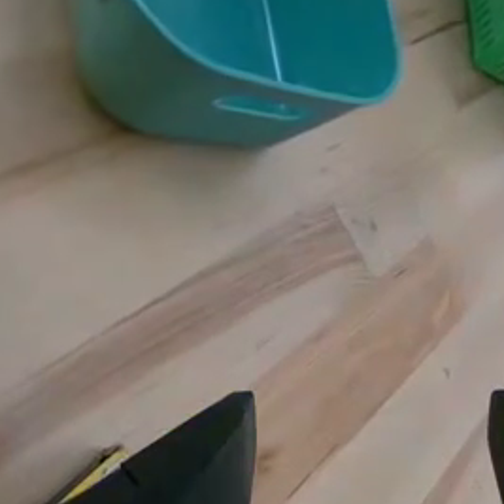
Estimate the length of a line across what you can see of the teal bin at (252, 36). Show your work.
Physical span ≈ 10.7 cm
Edge pixels: (76, 54), (399, 54)
Apparent span = 399 − 76 = 323 px
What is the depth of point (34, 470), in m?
0.17
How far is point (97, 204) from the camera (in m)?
0.20
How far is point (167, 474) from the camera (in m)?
0.07
